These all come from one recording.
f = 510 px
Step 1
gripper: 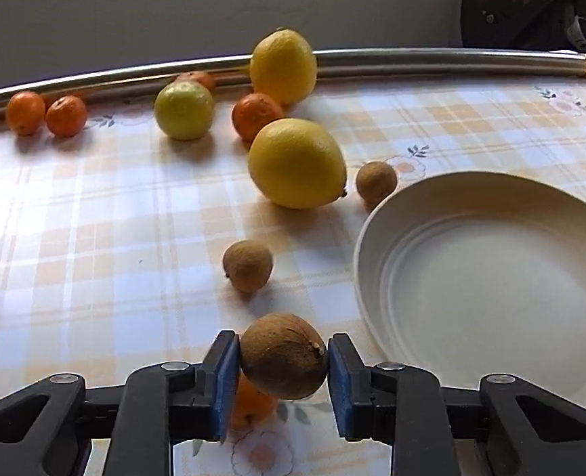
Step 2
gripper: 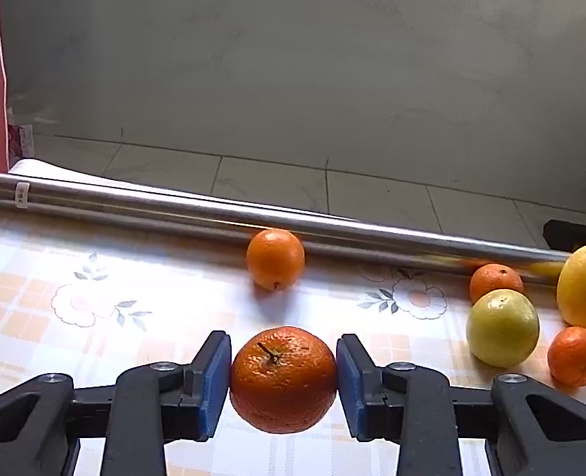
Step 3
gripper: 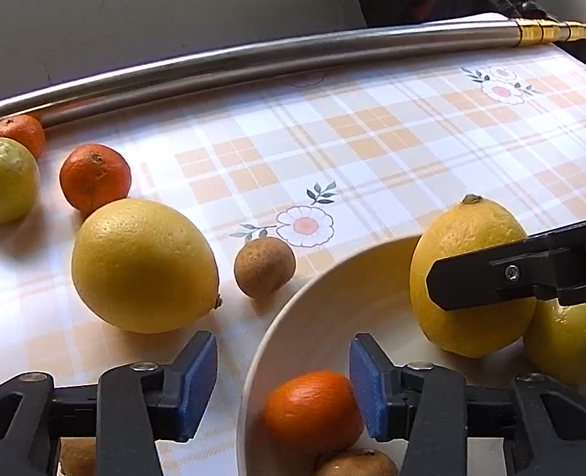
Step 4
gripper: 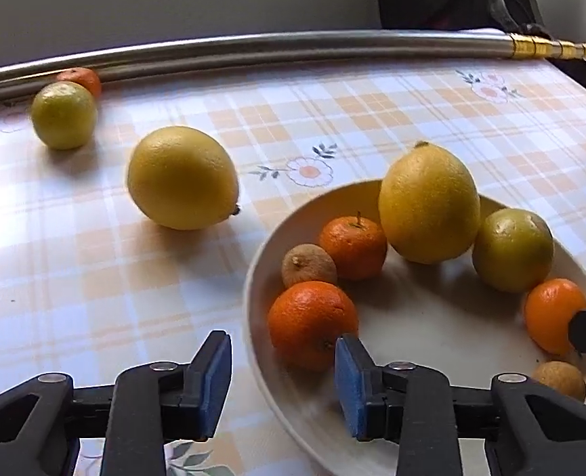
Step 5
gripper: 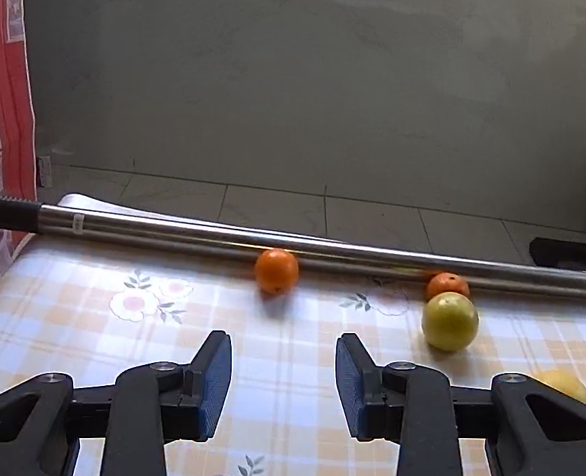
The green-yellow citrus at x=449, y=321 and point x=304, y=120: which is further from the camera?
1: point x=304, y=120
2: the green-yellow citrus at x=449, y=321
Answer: 1
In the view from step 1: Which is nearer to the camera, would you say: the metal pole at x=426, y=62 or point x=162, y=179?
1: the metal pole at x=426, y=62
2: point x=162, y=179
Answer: 2
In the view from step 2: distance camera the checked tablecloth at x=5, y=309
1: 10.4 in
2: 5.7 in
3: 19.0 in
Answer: 1
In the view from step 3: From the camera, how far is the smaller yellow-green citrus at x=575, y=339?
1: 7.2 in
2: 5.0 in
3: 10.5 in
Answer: 1
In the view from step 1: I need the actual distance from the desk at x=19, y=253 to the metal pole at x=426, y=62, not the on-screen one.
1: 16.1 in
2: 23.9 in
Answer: 1
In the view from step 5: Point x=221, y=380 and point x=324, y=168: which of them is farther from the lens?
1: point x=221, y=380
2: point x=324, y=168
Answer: 2
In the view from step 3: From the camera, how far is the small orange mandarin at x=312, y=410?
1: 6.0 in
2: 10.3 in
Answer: 1
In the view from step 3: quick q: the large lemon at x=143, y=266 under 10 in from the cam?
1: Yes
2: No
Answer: 1
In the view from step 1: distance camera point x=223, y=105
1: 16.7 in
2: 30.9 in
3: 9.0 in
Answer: 1
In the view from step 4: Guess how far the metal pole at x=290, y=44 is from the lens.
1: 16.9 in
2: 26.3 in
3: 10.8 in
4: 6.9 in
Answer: 1
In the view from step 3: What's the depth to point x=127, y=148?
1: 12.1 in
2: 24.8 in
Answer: 1
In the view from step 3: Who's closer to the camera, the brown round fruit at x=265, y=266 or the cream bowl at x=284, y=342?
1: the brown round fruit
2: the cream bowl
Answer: 2
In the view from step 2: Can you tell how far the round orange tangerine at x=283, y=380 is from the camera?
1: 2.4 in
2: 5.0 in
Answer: 2
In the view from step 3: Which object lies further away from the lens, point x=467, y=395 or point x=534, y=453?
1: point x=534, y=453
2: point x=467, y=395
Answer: 2
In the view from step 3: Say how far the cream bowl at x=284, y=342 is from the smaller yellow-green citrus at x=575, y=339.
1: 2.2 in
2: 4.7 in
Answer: 2
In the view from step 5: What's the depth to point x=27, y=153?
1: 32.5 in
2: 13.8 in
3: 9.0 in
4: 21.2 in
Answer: 1
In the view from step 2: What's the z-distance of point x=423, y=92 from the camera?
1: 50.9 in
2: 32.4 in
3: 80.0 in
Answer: 1
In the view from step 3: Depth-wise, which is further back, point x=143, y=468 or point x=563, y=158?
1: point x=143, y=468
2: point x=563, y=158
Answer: 2
